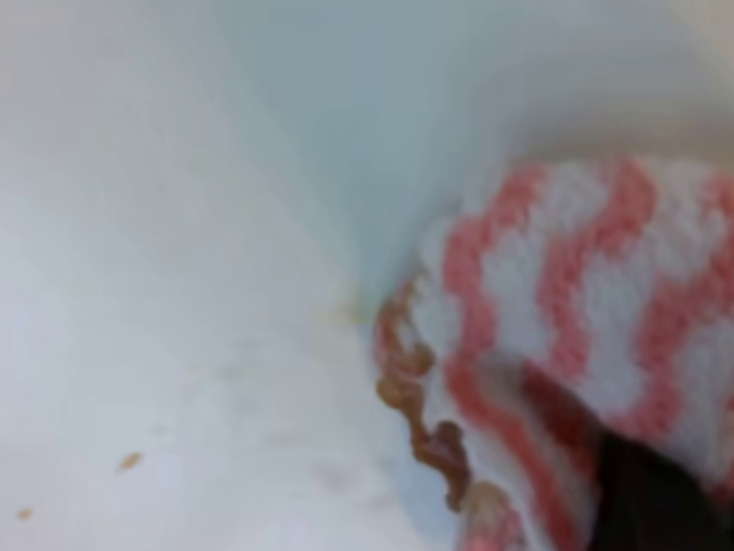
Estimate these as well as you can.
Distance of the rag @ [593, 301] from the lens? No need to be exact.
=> It's roughly 0.12 m from the lens.
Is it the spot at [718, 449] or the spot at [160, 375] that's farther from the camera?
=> The spot at [160, 375].
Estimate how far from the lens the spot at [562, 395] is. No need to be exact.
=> About 0.12 m from the camera.
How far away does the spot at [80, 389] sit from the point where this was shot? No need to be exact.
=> I'd estimate 0.14 m.
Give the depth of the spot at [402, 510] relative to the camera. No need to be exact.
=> It's roughly 0.13 m from the lens.
